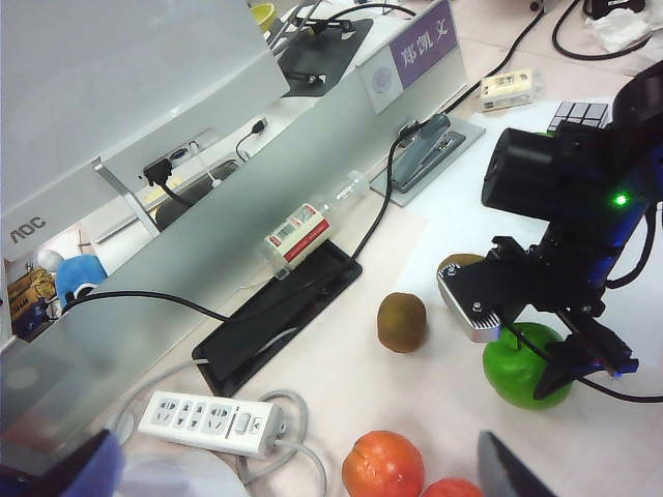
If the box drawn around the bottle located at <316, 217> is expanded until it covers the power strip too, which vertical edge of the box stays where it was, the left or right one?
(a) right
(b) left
(a) right
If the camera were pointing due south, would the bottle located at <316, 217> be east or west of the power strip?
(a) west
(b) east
(a) west
